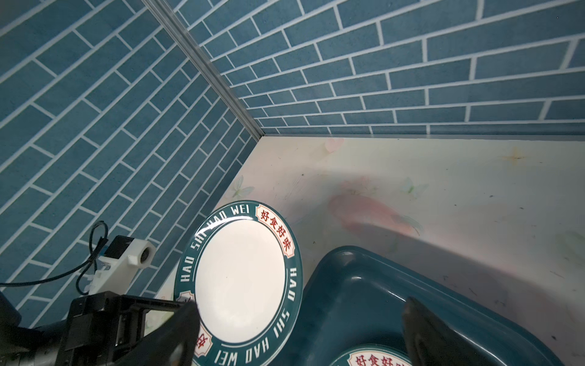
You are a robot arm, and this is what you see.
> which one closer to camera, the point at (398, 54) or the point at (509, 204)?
the point at (509, 204)
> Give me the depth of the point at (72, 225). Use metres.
0.468m
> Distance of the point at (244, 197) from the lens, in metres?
0.606m
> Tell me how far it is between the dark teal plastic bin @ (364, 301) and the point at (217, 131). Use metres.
0.628m
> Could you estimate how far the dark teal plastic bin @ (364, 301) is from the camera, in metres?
0.313m
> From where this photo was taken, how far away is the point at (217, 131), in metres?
0.688m
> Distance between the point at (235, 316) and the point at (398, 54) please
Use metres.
0.444m
